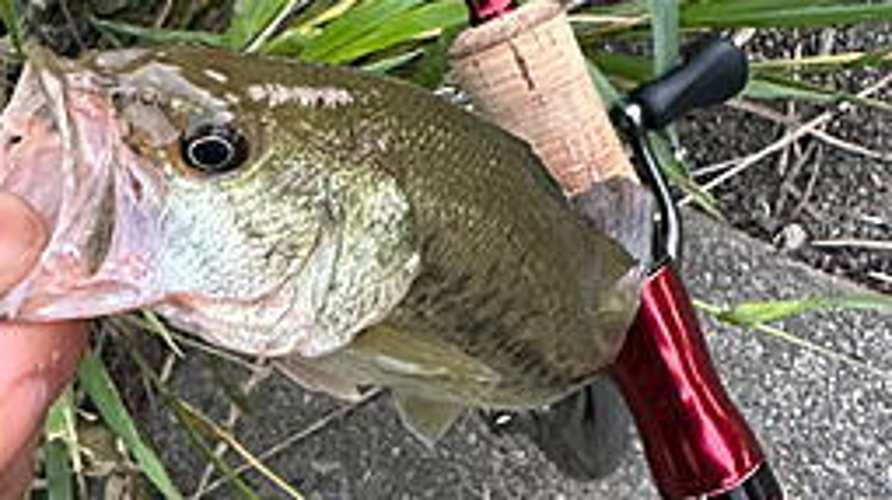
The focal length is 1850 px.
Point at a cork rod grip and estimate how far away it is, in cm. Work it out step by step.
Location: (540, 92)
Edges: (487, 26), (606, 176)
Apparent size = sqrt((606 - 487)**2 + (176 - 26)**2) = 191 px
True size ~ 4.9 cm
Distance from the camera = focal length * true size / apparent size = 1850 * 4.9 / 191 = 47.5 cm
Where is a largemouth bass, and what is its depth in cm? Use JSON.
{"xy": [320, 229], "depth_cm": 42.1}
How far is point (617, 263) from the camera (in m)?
0.46
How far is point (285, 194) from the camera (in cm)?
41.7
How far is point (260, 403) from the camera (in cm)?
69.2
